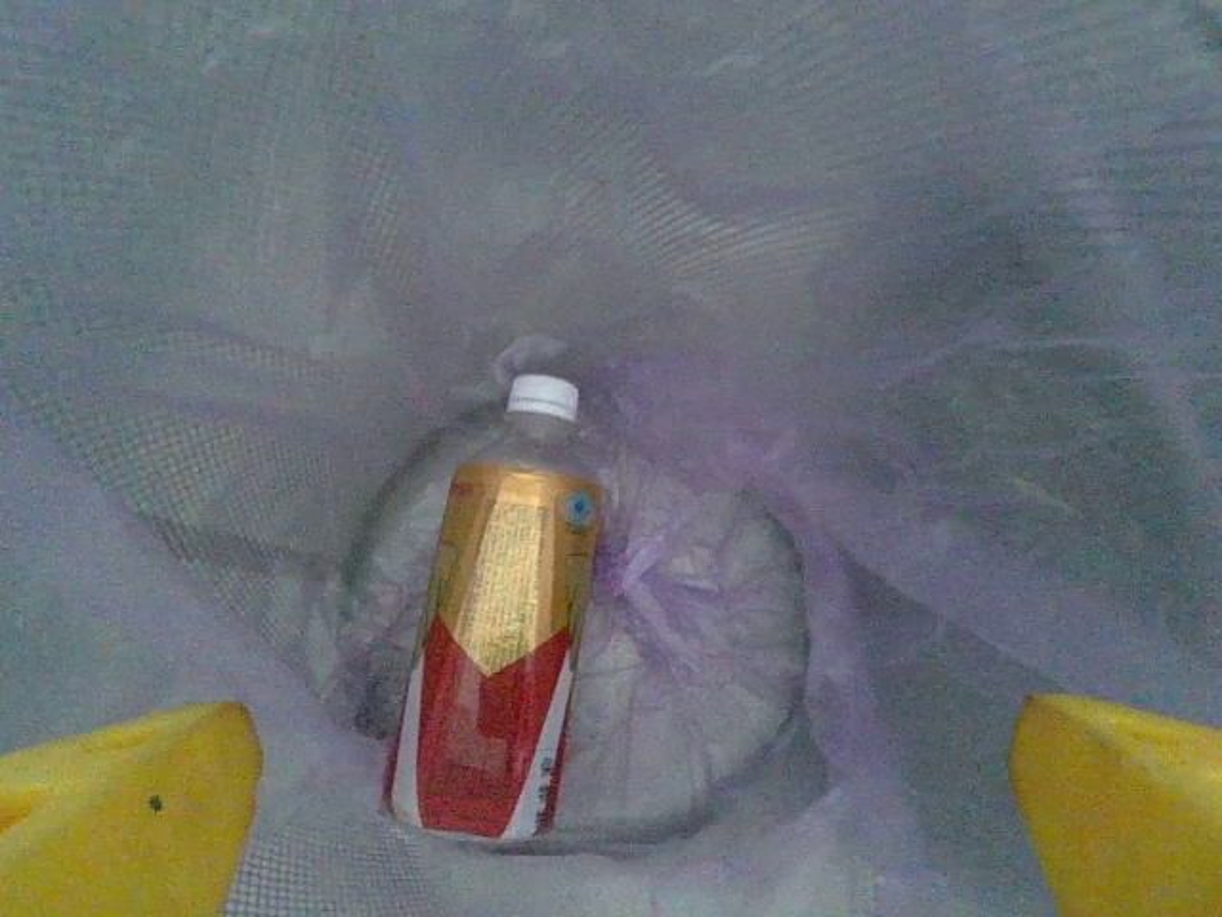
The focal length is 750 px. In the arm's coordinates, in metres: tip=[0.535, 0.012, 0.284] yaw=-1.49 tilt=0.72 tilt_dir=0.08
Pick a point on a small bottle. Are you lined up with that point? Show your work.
Small bottle: pixel (478, 759)
Spot straight below the gripper: (630, 693)
Error right in the image ≈ -0.055 m
Error up in the image ≈ -0.023 m
Image right, in the arm's axes = (cos(yaw), sin(yaw)) = (cos(-1.49), sin(-1.49)) = (0.081, -0.997)
Image up, in the arm's axes = (-sin(yaw), cos(yaw)) = (0.997, 0.081)
Move = error right × image right + error up × image up = -0.055 × (0.081, -0.997) + (-0.023) × (0.997, 0.081) = (-0.027, 0.053) m
New position = tip + move = (0.535, 0.012) + (-0.027, 0.053) = (0.508, 0.065) m
Distance to move = √((-0.027)² + 0.053²) = 0.059 m
Lined up (within 0.02 m)? 0.059 ≥ 0.02, so no
